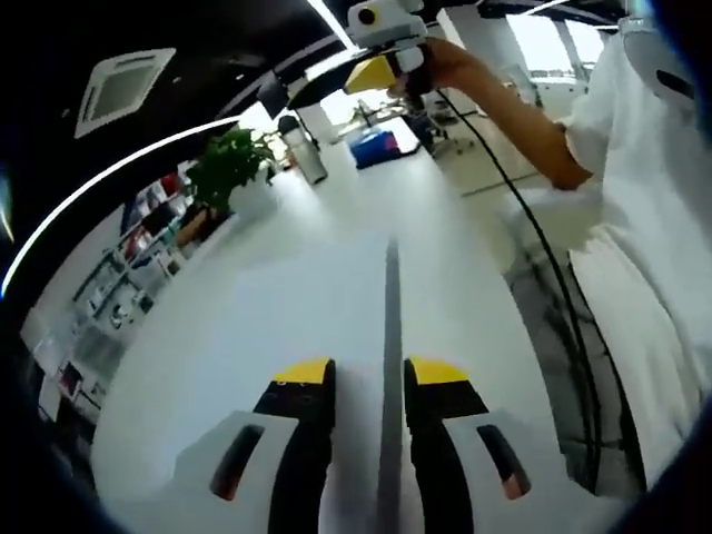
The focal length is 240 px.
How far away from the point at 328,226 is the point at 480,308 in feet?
0.90

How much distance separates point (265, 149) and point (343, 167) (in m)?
0.27

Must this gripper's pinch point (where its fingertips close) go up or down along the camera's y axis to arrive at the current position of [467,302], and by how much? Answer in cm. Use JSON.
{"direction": "up", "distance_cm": 2.3}

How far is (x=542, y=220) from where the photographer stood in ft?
0.86

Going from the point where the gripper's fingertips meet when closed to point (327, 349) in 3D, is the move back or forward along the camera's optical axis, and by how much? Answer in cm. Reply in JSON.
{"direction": "forward", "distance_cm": 4.5}

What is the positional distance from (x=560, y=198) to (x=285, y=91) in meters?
2.03

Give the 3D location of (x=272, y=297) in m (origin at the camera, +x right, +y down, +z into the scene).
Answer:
(-0.116, 0.044, 0.270)

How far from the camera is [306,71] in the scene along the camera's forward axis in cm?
391.6

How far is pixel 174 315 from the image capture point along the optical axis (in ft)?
1.47

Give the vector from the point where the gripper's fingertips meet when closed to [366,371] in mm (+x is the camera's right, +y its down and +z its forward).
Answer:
(2, 21, 17)

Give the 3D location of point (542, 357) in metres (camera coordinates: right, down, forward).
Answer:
(0.145, 0.080, 0.143)

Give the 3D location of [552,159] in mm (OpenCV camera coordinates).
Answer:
(291, -160, 258)

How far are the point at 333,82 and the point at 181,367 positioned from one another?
1.394ft

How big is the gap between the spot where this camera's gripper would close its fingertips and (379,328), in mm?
43

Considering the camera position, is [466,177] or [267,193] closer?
[267,193]

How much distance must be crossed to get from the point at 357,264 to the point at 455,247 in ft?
0.33

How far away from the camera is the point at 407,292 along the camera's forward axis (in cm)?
18.4

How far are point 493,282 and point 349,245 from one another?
0.579 ft

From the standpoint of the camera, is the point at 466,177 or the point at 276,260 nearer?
the point at 276,260

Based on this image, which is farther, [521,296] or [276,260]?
[276,260]

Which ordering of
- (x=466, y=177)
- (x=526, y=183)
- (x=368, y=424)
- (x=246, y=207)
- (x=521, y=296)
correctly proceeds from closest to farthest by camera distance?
(x=368, y=424), (x=521, y=296), (x=246, y=207), (x=526, y=183), (x=466, y=177)

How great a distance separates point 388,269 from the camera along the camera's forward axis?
0.21 metres

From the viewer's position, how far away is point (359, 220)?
326 mm

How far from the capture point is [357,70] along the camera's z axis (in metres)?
0.14

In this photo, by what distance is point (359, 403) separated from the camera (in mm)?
125

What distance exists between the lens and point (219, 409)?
0.15 m

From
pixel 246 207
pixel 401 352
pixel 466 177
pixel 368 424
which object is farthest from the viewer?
pixel 466 177
